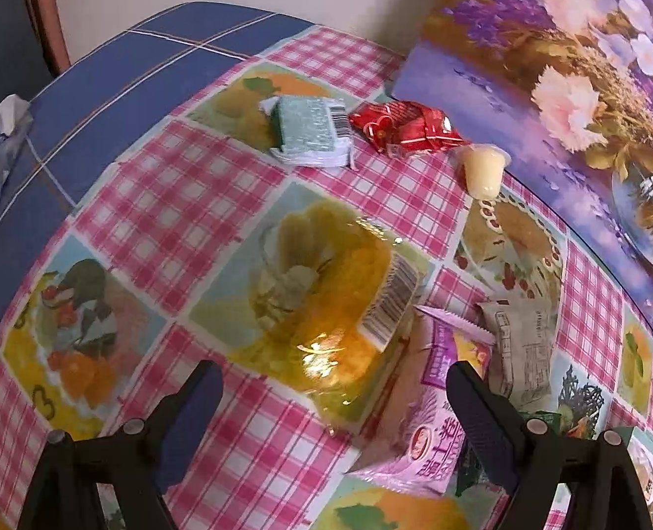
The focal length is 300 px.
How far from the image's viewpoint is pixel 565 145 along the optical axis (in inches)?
7.91

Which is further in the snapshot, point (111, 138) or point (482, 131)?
point (482, 131)

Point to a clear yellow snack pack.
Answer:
[334,303]

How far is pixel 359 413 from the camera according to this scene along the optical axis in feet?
0.51

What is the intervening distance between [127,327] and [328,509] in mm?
158

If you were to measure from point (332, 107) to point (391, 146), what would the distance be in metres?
0.05

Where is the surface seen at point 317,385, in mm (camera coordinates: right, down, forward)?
(-4, 53, 126)

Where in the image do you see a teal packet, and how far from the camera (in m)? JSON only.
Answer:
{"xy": [312, 128], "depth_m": 0.196}

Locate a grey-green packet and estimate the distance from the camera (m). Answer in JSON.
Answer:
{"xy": [522, 352], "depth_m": 0.163}

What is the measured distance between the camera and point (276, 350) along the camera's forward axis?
127 millimetres

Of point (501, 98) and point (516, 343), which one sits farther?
point (501, 98)

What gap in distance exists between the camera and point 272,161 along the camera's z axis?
211mm

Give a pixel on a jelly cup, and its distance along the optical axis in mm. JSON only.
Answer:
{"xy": [482, 172], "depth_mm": 209}

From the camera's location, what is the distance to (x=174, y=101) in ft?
0.75

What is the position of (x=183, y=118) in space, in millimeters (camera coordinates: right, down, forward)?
(-123, -128, 219)

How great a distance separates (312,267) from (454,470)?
0.516ft

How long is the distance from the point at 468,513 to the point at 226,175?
0.29 meters

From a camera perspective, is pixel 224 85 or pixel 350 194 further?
pixel 224 85

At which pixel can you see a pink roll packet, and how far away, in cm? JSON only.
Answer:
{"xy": [426, 416], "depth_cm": 12.4}

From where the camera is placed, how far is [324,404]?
15.4 cm

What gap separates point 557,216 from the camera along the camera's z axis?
0.25 metres

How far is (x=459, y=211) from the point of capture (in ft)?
0.72

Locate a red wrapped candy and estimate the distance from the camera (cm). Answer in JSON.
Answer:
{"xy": [406, 128], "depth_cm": 19.1}
